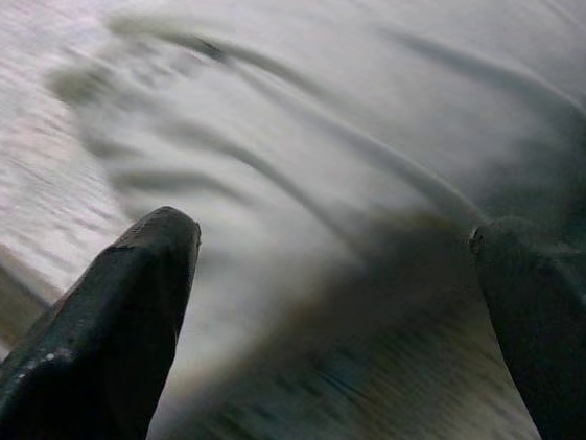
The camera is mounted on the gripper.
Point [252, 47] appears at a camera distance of 26.6 cm.
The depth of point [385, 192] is 20.8 cm.
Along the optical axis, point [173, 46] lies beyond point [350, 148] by 7.8 cm.
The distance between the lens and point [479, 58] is 26.1 cm.
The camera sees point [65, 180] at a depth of 35.4 cm.
